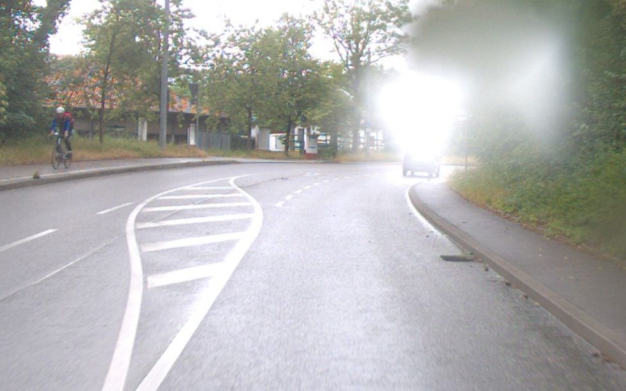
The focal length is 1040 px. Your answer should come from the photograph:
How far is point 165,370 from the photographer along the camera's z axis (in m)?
6.90

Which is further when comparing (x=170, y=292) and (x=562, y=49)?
(x=562, y=49)

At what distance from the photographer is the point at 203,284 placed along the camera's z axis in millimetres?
10757

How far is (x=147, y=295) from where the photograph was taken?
9.84m

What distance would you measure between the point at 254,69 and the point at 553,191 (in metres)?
46.1

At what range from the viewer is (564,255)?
12.8 m

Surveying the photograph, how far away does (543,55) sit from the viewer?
1783cm

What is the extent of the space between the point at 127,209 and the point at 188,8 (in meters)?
34.7

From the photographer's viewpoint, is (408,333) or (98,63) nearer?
(408,333)

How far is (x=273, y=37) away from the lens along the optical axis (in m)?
62.8

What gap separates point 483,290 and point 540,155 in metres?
9.96

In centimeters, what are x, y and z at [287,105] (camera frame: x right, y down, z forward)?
(-155, -540, 6481)

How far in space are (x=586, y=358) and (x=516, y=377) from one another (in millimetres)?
870

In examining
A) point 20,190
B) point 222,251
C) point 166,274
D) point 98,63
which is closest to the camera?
point 166,274

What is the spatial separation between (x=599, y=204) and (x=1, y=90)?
71.4 feet

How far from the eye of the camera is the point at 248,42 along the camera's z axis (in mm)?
64276

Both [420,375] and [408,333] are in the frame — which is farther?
[408,333]

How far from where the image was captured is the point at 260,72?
64127 mm

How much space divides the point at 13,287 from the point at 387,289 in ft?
12.1

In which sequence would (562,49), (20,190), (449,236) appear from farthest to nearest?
(20,190) → (562,49) → (449,236)

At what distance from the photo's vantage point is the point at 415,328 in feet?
27.8

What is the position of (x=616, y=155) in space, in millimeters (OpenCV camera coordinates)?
(4272, -529, 14438)

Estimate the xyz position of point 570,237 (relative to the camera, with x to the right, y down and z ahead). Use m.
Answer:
(3.69, 0.58, 14.76)
